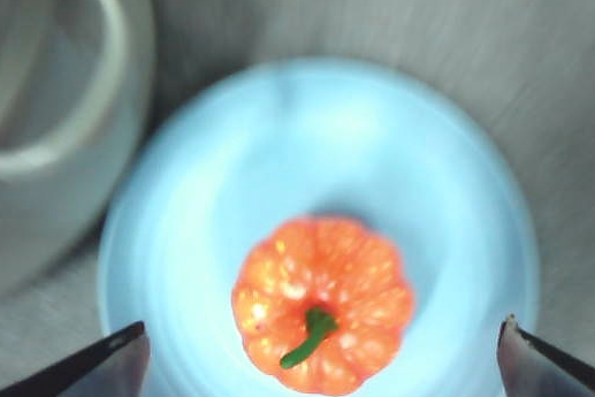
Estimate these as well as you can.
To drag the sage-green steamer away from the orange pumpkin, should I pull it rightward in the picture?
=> no
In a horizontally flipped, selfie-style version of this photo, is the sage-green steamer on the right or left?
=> right
